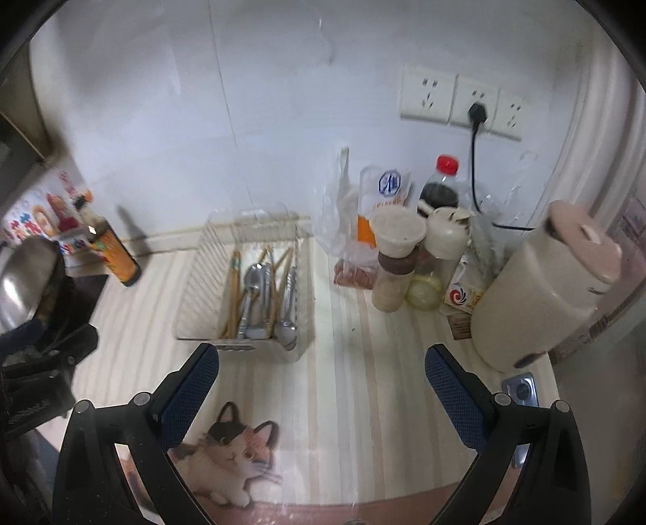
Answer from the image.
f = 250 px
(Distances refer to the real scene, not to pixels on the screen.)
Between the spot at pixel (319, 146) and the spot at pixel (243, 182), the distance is 0.148 meters.
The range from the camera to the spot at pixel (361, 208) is 0.369 meters.
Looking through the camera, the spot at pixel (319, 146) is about 0.358 meters away.
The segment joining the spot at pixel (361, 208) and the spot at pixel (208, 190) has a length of 0.281 meters.
